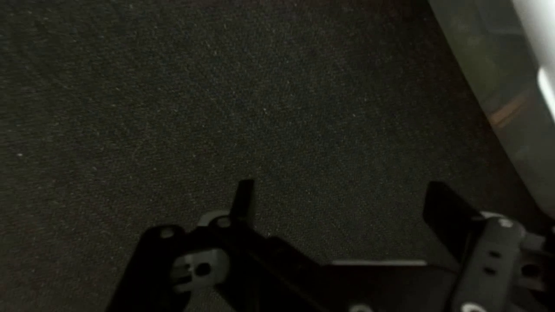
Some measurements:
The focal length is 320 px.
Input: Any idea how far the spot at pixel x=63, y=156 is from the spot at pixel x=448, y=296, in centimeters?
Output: 30.9 cm
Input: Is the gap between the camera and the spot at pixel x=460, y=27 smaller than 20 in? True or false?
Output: True
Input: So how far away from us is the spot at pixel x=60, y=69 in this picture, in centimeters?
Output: 26.5 cm
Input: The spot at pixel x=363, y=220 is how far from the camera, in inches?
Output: 12.9 in
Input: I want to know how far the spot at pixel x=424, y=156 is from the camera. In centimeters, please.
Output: 32.2 cm
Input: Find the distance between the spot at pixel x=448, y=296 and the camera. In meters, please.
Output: 0.074 m
